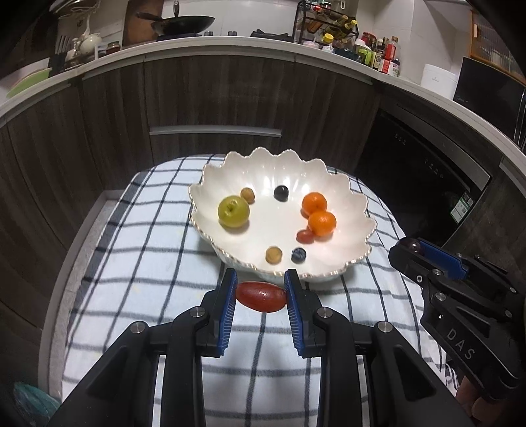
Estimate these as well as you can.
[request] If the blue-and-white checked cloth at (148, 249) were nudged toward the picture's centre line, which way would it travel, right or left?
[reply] right
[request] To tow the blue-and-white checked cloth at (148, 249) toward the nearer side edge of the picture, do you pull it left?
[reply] yes
